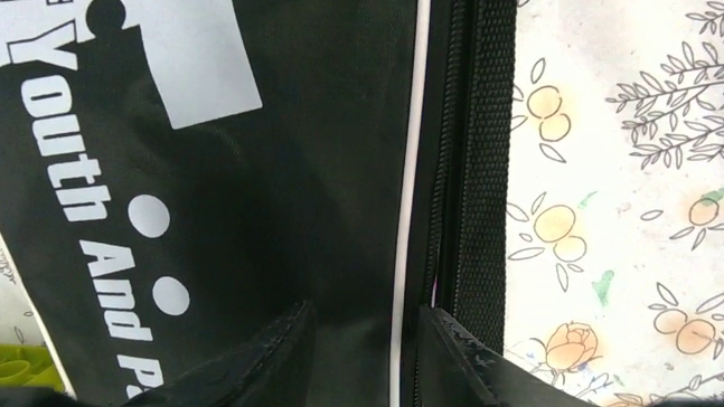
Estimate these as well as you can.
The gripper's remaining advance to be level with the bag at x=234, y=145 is 2.9 cm.
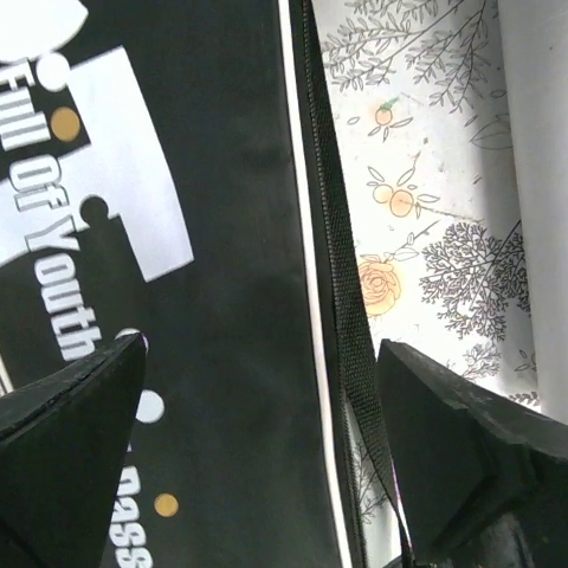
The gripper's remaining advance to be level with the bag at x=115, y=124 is 10.8 cm.
